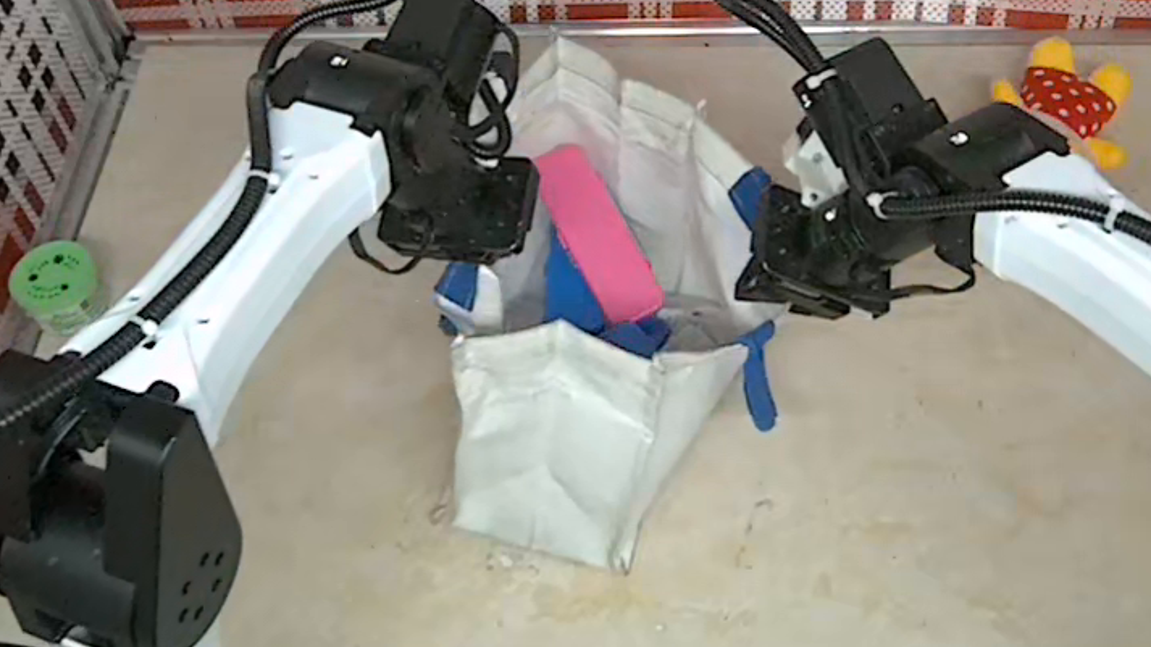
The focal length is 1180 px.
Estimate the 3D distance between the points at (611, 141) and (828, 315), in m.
0.243
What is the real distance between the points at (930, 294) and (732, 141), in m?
0.212
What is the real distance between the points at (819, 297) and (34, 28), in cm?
82.3
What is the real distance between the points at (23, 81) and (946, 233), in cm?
90.1
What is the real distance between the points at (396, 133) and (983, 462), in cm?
60.8
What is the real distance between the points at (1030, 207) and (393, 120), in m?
0.321
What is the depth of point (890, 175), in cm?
65.2
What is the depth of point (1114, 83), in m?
1.117
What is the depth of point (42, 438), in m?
0.505
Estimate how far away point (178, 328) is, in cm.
50.0
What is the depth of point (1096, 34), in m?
1.271
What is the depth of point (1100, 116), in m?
1.103
